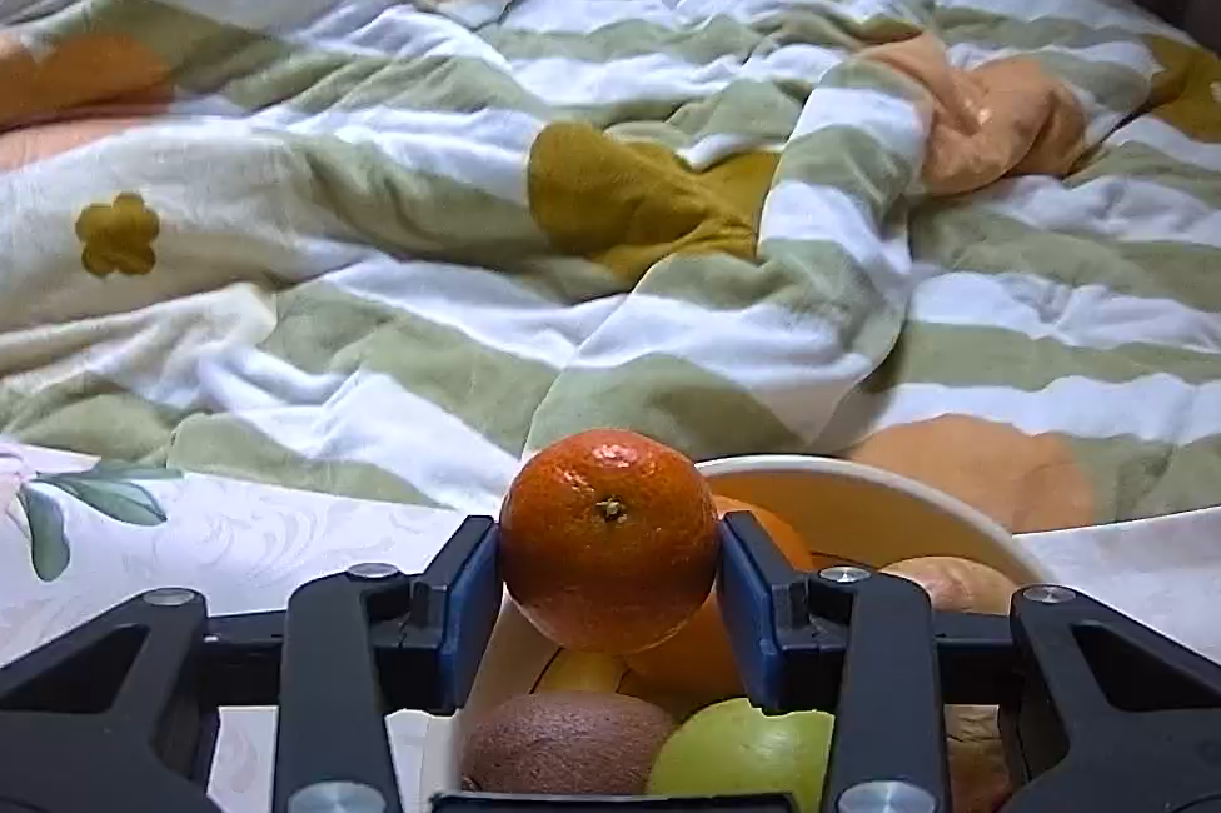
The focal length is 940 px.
Between the orange located at (x=608, y=522) and the kiwi located at (x=538, y=742), the one lying at greater depth is the kiwi.
